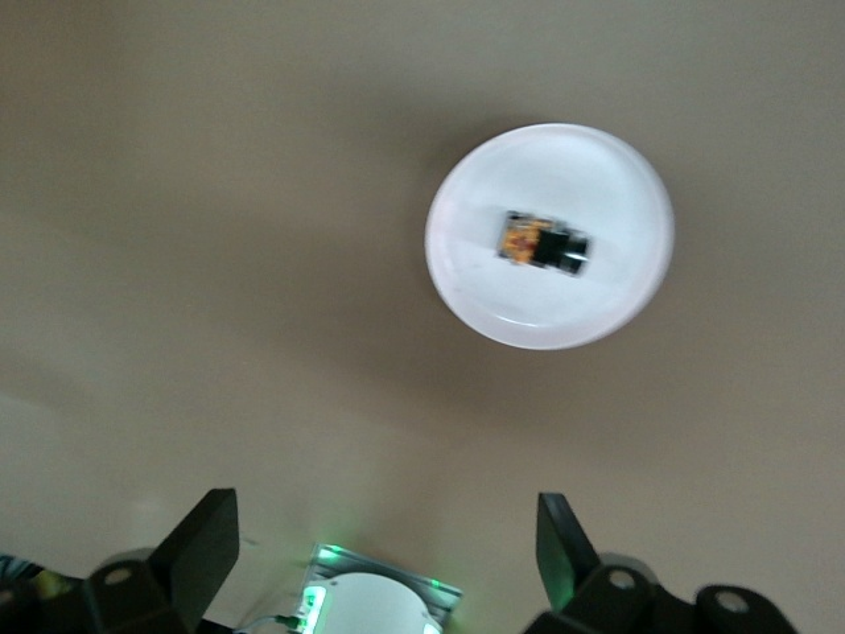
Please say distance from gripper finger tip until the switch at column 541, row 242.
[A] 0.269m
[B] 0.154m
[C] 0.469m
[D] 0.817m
A
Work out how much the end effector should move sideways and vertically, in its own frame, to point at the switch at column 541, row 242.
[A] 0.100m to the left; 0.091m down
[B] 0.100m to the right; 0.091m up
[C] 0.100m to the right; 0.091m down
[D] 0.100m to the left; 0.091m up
B
